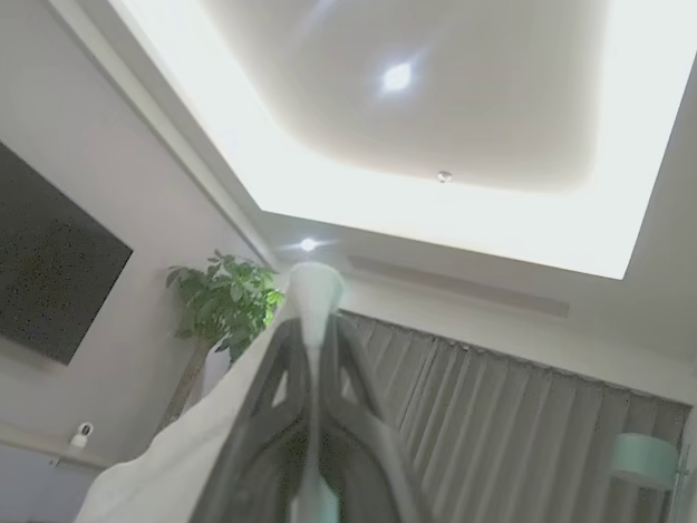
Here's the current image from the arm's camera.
[INFO] estimated depth of the spot at pixel x=30, y=47: 8 feet
[INFO] 3D distance between the spot at pixel x=540, y=123 and the spot at pixel x=412, y=80: 2 feet
[INFO] further back: the spot at pixel x=540, y=123 or the spot at pixel x=514, y=277: the spot at pixel x=514, y=277
[INFO] depth gap the spot at pixel x=128, y=373 vs the spot at pixel x=412, y=80: 3 feet
[INFO] depth order the spot at pixel x=681, y=127 vs the spot at pixel x=170, y=346 - farther: the spot at pixel x=170, y=346
